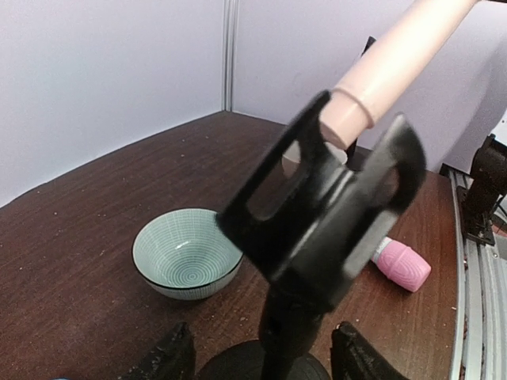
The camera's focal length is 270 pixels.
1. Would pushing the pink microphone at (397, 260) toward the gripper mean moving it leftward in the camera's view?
yes
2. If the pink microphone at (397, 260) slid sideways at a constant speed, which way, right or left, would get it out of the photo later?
left
